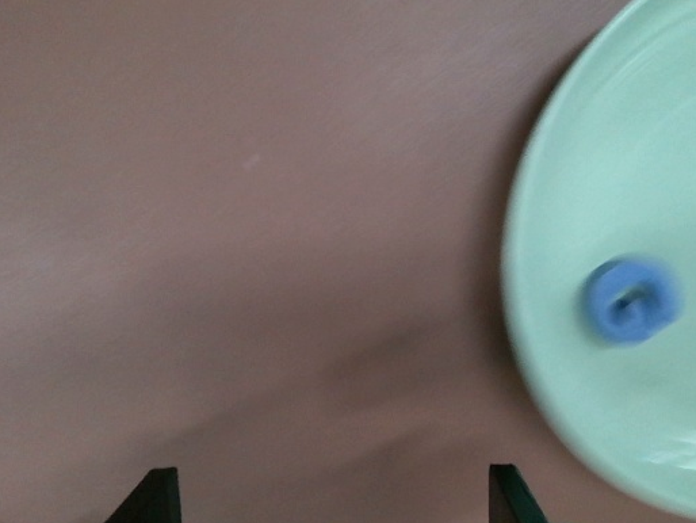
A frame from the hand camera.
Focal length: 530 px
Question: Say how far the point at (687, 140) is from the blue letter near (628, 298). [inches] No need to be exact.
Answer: 2 inches

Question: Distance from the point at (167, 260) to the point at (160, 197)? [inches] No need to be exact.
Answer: 1 inch

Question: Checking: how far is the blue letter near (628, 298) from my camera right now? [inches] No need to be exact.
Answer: 7 inches

